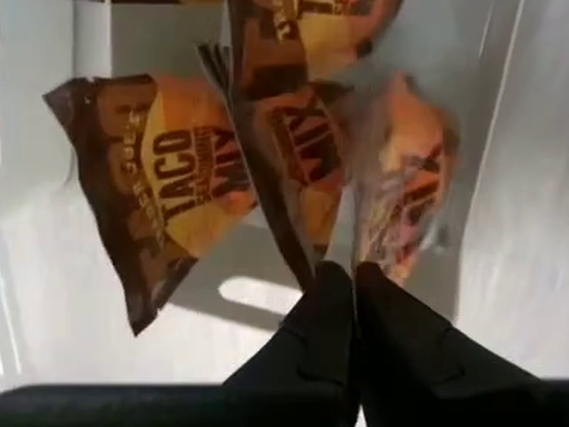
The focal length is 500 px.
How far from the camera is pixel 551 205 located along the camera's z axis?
0.745 ft

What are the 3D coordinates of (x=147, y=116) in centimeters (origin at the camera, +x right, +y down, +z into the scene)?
(-4.7, -3.3, 16.9)

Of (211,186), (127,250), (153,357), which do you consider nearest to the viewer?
(127,250)

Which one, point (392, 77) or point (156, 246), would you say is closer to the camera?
point (156, 246)

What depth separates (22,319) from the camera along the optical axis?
365mm

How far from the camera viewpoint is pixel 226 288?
215 mm

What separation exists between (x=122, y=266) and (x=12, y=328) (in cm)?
27.2

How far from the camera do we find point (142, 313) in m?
0.160

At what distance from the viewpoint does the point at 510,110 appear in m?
0.219

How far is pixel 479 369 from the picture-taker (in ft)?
0.199

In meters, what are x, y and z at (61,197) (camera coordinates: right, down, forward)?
(-0.140, -0.010, 0.315)

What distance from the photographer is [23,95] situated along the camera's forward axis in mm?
246

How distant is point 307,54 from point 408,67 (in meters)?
0.091

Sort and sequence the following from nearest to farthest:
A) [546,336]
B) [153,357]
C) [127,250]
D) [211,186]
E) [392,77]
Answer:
[127,250]
[211,186]
[392,77]
[546,336]
[153,357]

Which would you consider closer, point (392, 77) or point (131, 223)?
point (131, 223)

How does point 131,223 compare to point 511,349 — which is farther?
point 511,349

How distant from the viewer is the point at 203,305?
20.8 centimetres

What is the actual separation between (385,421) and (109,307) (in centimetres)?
29.2

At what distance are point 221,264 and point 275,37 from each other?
0.119 metres

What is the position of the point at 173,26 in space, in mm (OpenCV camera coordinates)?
(-45, -75, 198)

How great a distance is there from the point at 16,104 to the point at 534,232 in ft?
0.853

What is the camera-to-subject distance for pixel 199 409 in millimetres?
36

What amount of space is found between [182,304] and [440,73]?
0.152 metres
